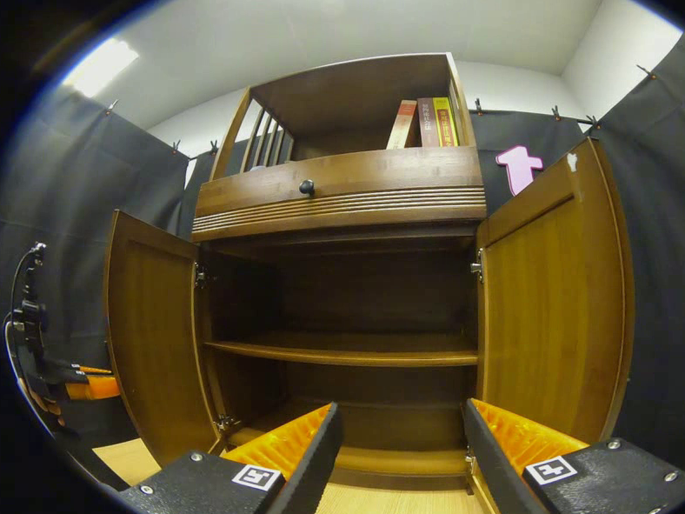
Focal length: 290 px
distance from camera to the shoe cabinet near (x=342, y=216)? I'd say 42.4cm.
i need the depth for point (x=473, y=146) That's 39.7cm.
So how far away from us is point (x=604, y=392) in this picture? The depth is 8.8cm.
